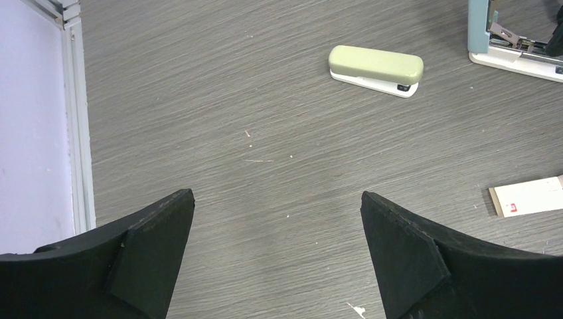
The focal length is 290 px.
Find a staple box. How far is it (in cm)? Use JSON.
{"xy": [528, 196], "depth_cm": 27.9}
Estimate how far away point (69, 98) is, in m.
0.494
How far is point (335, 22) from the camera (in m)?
0.385
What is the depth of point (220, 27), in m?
0.425
